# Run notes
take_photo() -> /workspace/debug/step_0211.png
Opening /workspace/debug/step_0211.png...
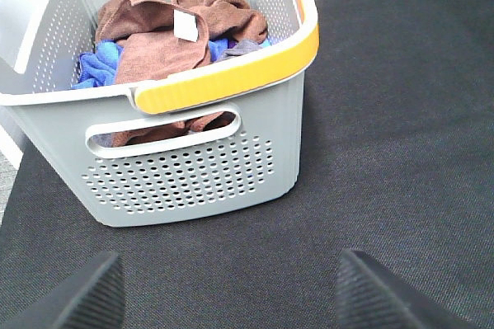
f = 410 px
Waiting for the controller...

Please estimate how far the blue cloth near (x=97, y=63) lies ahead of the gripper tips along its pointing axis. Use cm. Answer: Approx. 40.5 cm.
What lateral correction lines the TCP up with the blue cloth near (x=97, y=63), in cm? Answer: Estimate: 15.1 cm to the left.
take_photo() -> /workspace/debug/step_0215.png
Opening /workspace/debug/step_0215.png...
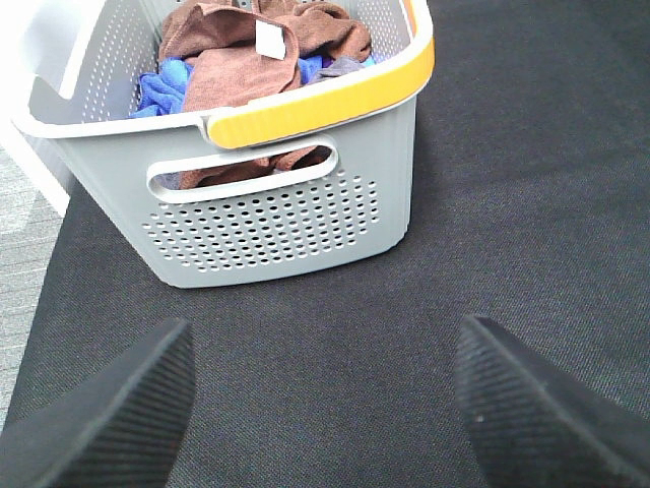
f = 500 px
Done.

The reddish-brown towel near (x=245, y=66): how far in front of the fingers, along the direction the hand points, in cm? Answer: That'd be 38.6 cm.
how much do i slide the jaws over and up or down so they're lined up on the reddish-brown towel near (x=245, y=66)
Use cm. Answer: Approximately 6.7 cm to the left and 4.1 cm up.
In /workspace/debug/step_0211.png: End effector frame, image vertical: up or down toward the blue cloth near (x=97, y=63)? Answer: Nudge it up.
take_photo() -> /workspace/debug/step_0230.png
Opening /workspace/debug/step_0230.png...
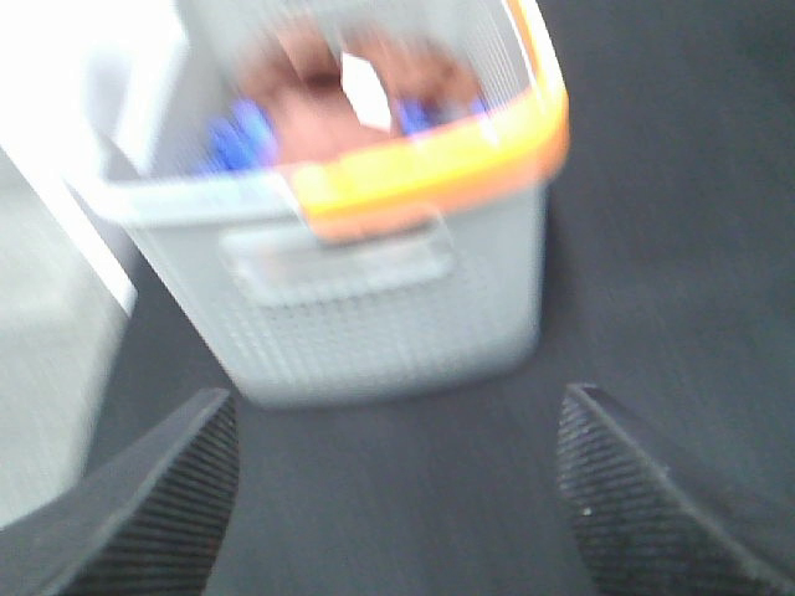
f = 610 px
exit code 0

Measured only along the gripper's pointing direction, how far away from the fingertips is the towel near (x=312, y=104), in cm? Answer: That'd be 43.2 cm.
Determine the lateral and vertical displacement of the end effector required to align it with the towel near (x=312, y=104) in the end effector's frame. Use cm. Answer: That's 6.4 cm to the left and 2.0 cm up.
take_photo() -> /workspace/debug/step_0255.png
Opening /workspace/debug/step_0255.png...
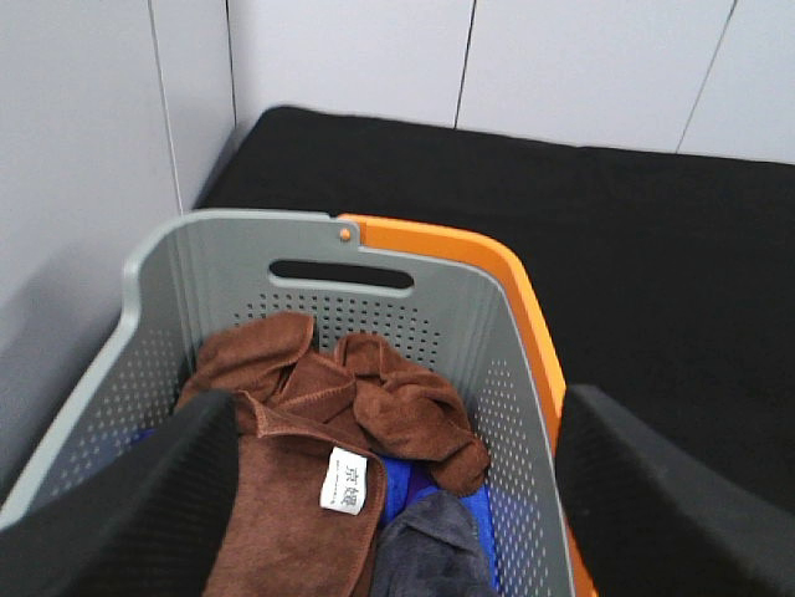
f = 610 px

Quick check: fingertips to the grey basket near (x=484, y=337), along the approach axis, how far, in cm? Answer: 32.2 cm from the fingertips.
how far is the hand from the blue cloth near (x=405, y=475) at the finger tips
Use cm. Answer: Approximately 34.6 cm.
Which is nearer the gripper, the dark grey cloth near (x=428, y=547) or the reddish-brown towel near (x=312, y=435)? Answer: The reddish-brown towel sits closer.
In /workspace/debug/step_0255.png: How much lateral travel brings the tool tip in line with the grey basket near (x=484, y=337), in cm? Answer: Estimate: 7.4 cm to the right.
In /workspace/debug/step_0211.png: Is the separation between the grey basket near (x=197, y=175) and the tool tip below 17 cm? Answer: no
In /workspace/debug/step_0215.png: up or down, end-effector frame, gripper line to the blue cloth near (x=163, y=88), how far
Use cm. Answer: You need 1.9 cm up.
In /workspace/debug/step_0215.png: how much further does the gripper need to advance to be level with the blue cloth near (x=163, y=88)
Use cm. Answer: 40.4 cm along the approach axis.
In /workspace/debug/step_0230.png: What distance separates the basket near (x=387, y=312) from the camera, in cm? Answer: About 37.7 cm from the camera.
